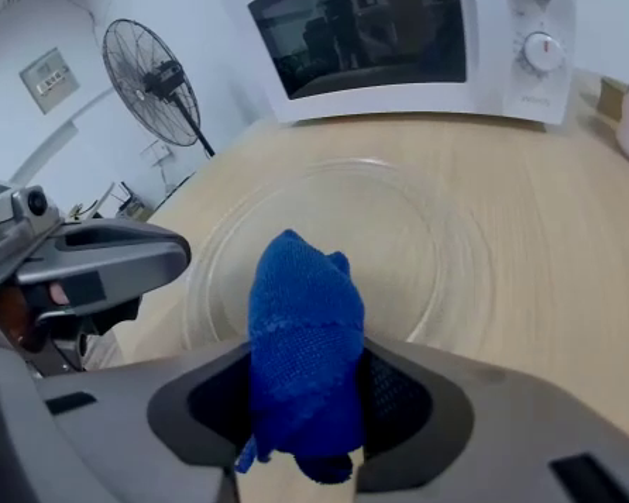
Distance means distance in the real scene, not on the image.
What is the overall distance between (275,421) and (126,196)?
272.9 cm

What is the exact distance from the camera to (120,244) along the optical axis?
0.328 feet

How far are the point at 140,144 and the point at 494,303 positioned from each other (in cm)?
278.9

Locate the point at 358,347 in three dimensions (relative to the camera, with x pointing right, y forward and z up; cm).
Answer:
(1.9, 8.5, -4.0)

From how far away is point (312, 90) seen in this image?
28.2 centimetres

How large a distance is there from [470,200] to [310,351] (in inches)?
6.71

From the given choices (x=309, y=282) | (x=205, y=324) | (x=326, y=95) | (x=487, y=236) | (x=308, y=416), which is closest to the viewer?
(x=308, y=416)

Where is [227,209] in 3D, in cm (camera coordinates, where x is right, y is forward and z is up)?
(-11.3, 26.3, 5.4)

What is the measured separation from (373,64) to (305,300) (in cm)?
29.9

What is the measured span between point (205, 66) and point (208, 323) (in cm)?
172.9

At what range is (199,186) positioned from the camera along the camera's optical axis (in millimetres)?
344

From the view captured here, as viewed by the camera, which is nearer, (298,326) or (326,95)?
(298,326)

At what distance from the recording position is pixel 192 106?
99.6 centimetres

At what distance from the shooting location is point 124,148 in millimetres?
1628

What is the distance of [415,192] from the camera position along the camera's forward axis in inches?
6.93

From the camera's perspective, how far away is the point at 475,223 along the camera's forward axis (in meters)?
0.139

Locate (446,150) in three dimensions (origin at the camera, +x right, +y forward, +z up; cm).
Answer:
(14.5, 19.7, 10.9)

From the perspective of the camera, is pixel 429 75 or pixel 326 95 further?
pixel 326 95

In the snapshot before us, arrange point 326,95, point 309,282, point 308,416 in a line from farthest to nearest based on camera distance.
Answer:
point 326,95 > point 309,282 > point 308,416

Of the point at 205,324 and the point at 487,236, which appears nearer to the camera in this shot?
the point at 487,236

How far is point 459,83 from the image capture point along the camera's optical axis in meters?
0.181

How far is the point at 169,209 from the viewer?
0.337m

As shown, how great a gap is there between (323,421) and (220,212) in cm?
26.1
